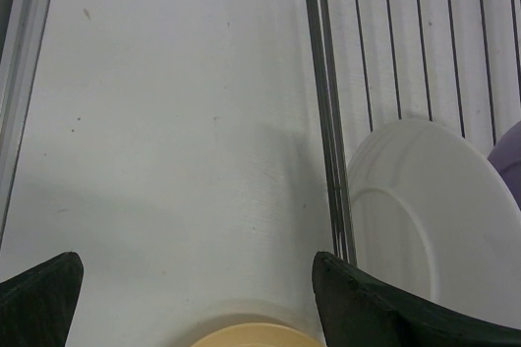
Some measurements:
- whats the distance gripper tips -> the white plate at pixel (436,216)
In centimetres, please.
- 17.1 cm.
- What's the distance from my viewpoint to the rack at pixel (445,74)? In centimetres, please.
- 38.3 cm.
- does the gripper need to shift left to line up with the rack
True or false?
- False.
